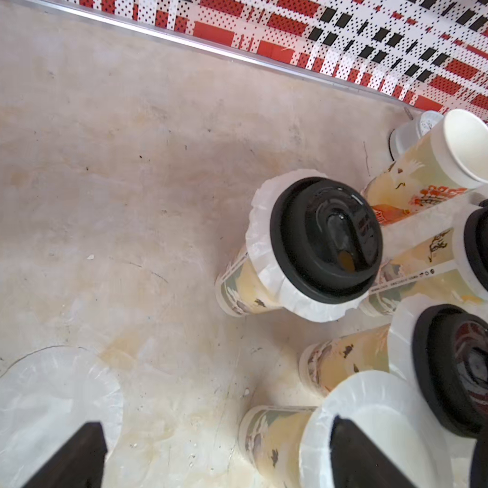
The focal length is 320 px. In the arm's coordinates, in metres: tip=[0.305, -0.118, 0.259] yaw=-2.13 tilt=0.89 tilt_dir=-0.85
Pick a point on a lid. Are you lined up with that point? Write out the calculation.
Lid: pixel (325, 227)
Where the gripper would land, going straight down: (134, 402)
Gap right in the picture ≈ 0.096 m
Gap up in the picture ≈ 0.107 m
Picture right, in the arm's axes = (cos(yaw), sin(yaw)) = (cos(-2.13), sin(-2.13)) = (-0.531, -0.848)
Picture up, in the arm's axes = (-sin(yaw), cos(yaw)) = (0.848, -0.531)
Move = gap right × picture right + gap up × picture up = 0.096 × (-0.531, -0.848) + 0.107 × (0.848, -0.531) = (0.040, -0.138) m
Target = tip + move = (0.305, -0.118) + (0.040, -0.138) = (0.345, -0.256) m
Length of the move = √(0.040² + (-0.138)²) = 0.144 m
Lined up (within 0.02 m)? 0.144 ≥ 0.02, so no
